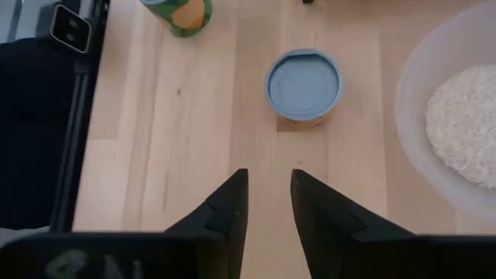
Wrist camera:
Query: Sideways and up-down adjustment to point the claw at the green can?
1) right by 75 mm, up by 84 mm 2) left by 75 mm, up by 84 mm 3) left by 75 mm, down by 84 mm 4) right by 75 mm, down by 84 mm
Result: 2)
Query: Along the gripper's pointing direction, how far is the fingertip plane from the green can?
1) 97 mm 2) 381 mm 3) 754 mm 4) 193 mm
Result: 4)
